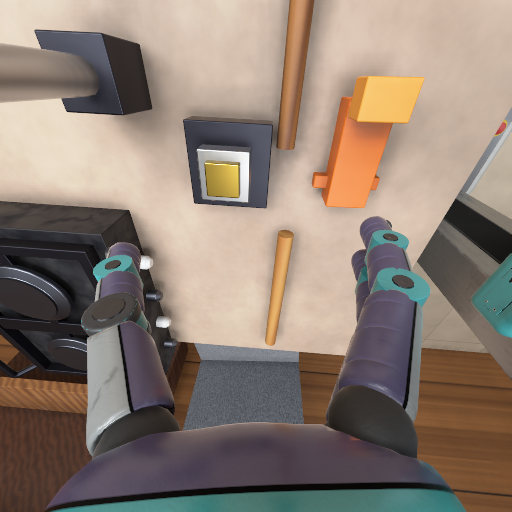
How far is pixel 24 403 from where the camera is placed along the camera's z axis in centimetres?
115.9

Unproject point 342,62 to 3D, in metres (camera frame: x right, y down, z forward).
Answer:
(0.109, -0.243, 0.283)

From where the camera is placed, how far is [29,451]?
1.069 meters

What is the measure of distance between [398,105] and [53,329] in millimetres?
736

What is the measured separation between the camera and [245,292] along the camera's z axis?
1.799ft

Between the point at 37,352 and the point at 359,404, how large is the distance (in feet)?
2.798

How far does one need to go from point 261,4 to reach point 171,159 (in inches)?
8.80

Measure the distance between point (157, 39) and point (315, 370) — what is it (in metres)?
1.872

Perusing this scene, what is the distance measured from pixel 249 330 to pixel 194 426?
741 mm

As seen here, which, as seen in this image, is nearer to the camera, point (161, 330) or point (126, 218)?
point (126, 218)

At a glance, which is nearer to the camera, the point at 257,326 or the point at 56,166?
the point at 56,166

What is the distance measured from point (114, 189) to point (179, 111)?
188mm

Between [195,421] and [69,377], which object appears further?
[69,377]

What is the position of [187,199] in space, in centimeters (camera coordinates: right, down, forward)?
(-12.5, -10.3, 40.9)

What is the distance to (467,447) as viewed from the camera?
4.417ft

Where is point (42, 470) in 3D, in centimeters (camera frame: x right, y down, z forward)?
(-96.7, 97.2, 102.0)

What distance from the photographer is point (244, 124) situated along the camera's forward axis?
296 mm

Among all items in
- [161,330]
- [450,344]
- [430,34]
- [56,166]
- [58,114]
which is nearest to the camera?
[430,34]

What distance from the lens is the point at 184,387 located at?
1540 millimetres

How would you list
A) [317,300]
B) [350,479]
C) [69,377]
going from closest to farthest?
[350,479], [317,300], [69,377]

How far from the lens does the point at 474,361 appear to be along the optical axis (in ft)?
5.842

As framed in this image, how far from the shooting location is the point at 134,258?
0.109m

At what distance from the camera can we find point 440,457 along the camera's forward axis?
1304 mm
